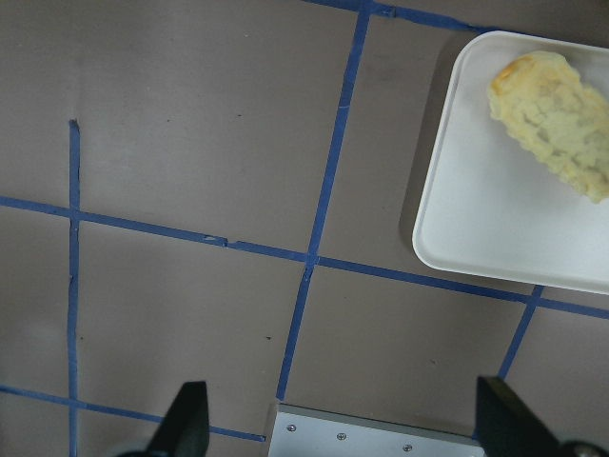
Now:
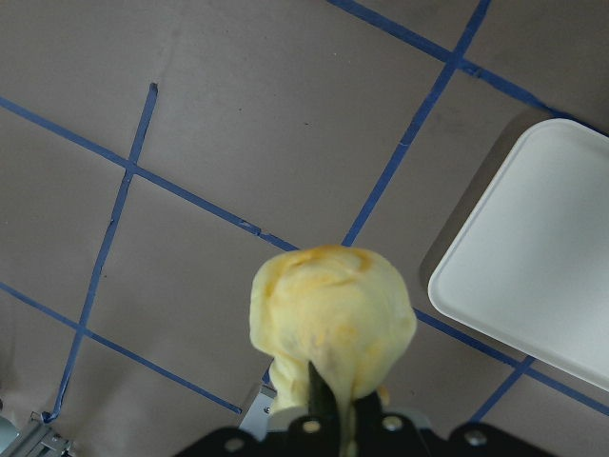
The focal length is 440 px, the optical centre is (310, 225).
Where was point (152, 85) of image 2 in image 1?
[71, 122]
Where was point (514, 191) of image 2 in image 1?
[467, 121]
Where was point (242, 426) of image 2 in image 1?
[270, 452]
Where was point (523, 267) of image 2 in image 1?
[501, 195]
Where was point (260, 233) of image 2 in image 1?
[227, 243]
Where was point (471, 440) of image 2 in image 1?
on the gripper
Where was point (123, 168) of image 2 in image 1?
[67, 219]
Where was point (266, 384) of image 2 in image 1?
[282, 400]
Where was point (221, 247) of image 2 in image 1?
[191, 270]
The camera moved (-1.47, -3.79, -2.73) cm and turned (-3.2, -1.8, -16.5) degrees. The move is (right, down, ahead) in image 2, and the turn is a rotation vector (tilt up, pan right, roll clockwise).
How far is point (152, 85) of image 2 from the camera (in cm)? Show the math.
Same point in image 1: (71, 122)
Lens distortion: small
Without the rotation = (71, 122) rotated by (3.2, 1.8, 16.5) degrees = (127, 35)
Disparity in y = 35 - 85 = -50 px
Pixels from centre = 35 - 225 = -190 px
Depth = (focal length * move down - pixels from centre * move ahead) / disparity = (440 * (-3.79) - (-190) * (-2.73)) / (-50) = (-1667.6 - 518.7) / (-50) = -2186.3 / (-50) = 43.7 cm
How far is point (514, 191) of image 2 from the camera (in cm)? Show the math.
Same point in image 1: (467, 121)
Lens distortion: small
Without the rotation = (467, 121) rotated by (3.2, 1.8, 16.5) degrees = (512, 146)
Disparity in y = 146 - 191 = -45 px
Pixels from centre = 146 - 225 = -79 px
Depth = (focal length * move down - pixels from centre * move ahead) / disparity = (440 * (-3.79) - (-79) * (-2.73)) / (-45) = (-1667.6 - 215.67) / (-45) = -1883.27 / (-45) = 41.9 cm
